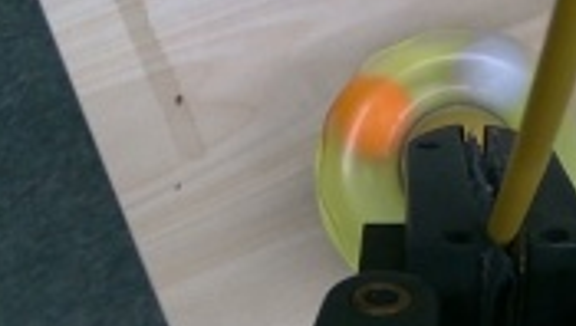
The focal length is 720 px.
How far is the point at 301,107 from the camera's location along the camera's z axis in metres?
0.27

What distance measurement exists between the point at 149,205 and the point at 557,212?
0.21 m

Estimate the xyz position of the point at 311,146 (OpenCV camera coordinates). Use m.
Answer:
(0.010, -0.006, 0.269)

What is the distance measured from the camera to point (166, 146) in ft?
0.91

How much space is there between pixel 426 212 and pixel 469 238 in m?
0.01

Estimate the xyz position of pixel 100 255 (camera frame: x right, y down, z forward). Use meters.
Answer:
(-0.226, 0.114, 0.940)

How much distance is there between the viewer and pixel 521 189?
8.8cm

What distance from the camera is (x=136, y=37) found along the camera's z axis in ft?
0.91

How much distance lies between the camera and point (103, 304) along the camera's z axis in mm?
941

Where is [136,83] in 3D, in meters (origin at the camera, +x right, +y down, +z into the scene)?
(-0.054, -0.029, 0.278)

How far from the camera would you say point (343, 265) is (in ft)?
0.88

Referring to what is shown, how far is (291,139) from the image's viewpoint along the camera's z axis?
0.27 m

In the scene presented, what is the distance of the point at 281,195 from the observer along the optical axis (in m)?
0.27

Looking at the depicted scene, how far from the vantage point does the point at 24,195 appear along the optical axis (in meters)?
0.95
